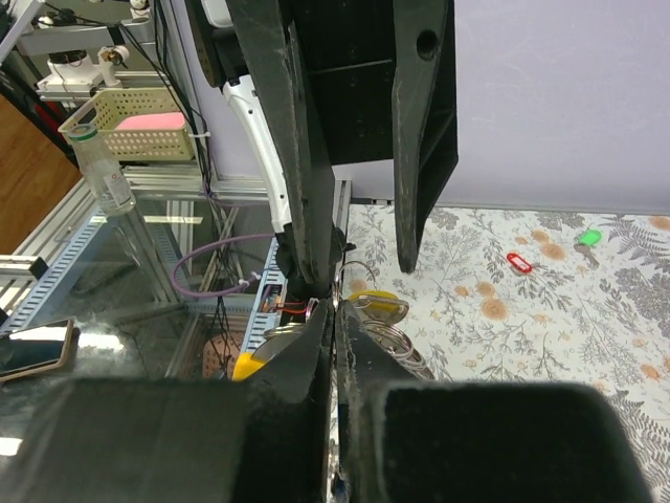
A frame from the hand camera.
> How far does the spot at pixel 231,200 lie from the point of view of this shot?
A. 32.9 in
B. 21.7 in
A
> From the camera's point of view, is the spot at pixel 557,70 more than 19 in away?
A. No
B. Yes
B
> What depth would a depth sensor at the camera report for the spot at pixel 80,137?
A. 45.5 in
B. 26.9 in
B
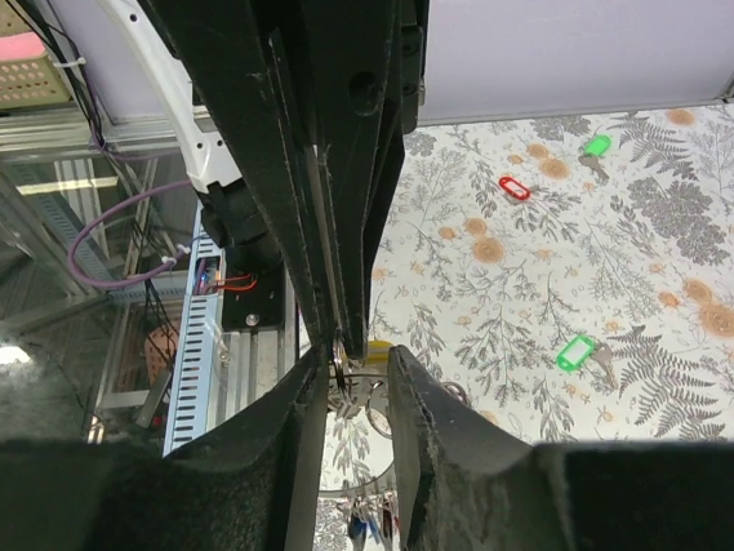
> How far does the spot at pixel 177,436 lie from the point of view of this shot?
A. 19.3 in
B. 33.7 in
A
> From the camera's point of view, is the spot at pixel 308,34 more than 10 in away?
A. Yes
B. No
B
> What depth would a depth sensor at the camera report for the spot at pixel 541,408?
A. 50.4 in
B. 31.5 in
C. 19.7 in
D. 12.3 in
C
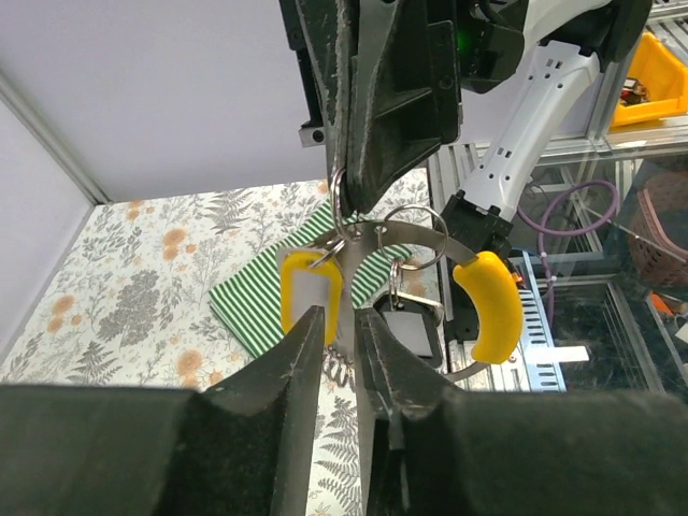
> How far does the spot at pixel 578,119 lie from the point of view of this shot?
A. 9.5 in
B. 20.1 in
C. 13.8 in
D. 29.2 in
D
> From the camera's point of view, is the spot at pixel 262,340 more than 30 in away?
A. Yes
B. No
B
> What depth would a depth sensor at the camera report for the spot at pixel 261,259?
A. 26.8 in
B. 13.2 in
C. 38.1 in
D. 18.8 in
A
